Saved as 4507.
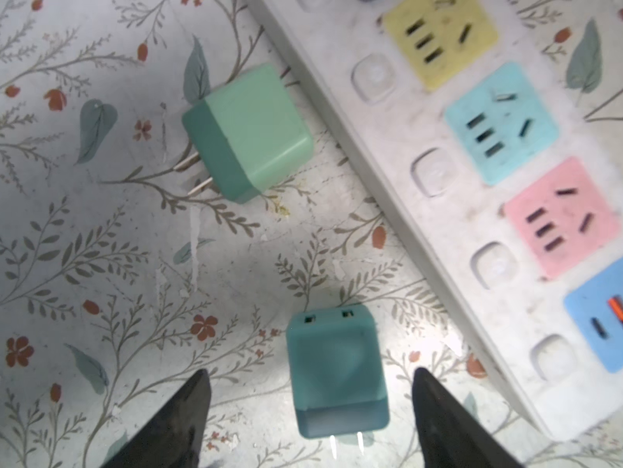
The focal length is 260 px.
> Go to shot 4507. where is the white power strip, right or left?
right
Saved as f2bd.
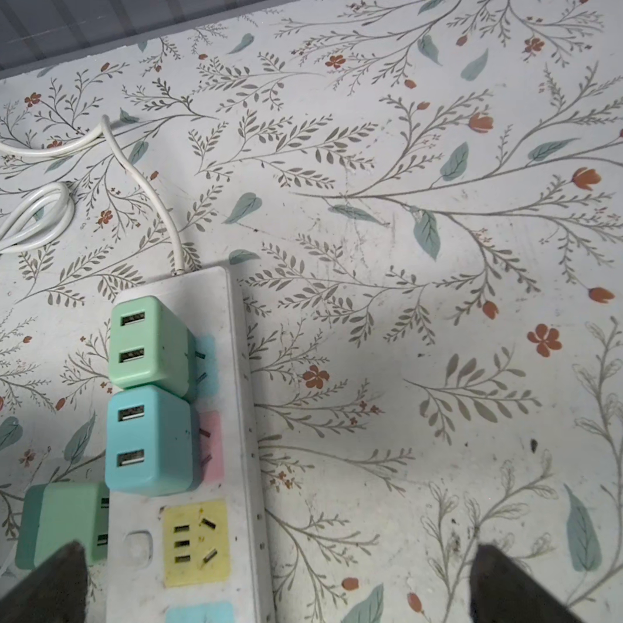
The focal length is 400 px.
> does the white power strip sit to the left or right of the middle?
left
